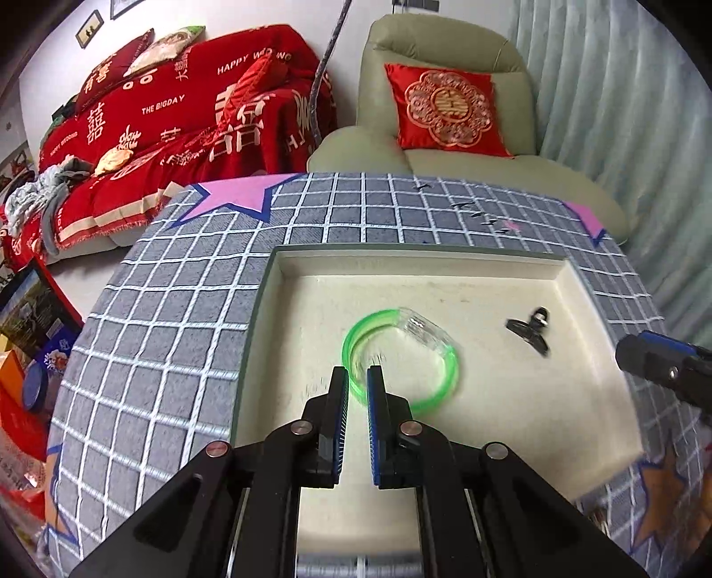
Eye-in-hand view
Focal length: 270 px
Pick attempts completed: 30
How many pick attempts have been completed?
30 pick attempts

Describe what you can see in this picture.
Your black gripper reaches over a shallow cream tray holding a green ring-shaped item and a small black clip, on a table with a grey checked cloth, with a red-draped sofa and a green armchair behind it.

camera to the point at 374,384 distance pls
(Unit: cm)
10.5

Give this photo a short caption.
Gripper over a tray in a living room

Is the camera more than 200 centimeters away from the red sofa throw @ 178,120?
no

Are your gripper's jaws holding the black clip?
No, the black clip is lying in the tray, out of your gripper's jaws.

